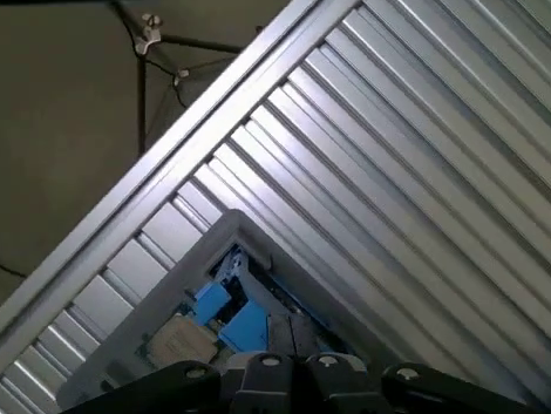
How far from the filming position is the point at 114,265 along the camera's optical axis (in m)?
0.350

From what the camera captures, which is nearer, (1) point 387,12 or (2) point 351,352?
(2) point 351,352

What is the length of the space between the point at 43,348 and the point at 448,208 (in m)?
0.332

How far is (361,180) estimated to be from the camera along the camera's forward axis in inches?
13.89

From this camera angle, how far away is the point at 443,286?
1.185 ft

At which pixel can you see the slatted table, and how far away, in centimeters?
(442, 149), 35.4 centimeters

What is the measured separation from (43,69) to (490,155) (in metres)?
1.156

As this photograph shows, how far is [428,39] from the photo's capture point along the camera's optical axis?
351 millimetres

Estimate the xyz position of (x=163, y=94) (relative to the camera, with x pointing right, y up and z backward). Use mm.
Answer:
(-275, 277, -1117)

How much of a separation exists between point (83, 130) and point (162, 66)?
0.886 ft

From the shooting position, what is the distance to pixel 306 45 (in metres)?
0.345

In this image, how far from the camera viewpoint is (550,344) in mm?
367

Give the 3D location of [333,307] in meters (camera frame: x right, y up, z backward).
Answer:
(0.044, -0.077, -0.354)

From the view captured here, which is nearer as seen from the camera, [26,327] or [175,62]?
[26,327]

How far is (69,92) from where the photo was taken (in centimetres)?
116.1

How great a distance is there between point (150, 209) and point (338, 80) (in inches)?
6.79

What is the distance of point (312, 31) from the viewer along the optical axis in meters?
0.345

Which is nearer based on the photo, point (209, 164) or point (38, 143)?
point (209, 164)
